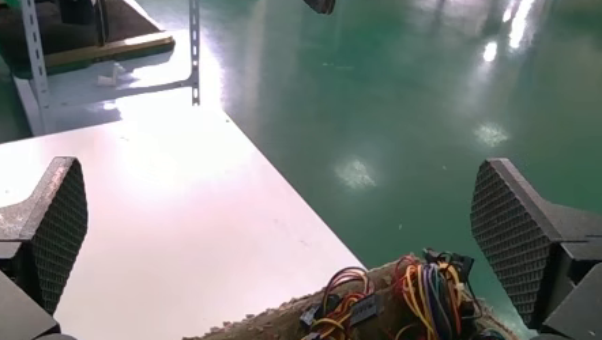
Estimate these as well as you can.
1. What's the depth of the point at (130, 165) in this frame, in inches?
It's 37.7in away.
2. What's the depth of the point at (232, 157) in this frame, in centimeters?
Looks like 98.9cm.
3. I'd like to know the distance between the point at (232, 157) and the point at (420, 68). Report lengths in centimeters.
My estimate is 193.7cm.
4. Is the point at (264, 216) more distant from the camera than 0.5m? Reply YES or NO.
YES
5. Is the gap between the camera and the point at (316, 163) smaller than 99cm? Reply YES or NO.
NO
